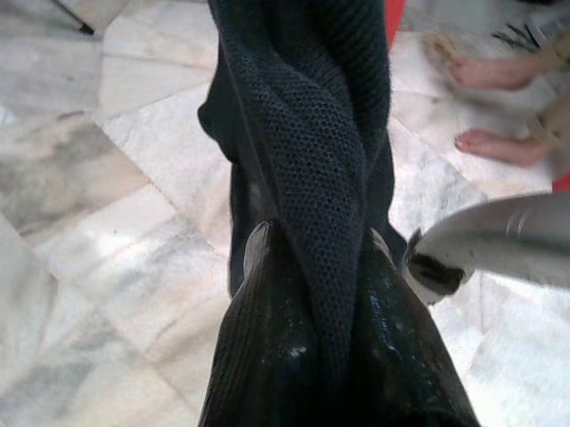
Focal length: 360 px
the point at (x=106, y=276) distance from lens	78.8 centimetres
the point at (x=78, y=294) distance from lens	76.9 centimetres
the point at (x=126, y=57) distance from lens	96.8 centimetres
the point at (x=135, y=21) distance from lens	100.6 centimetres
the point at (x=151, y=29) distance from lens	100.3 centimetres
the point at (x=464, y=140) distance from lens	100.6 centimetres
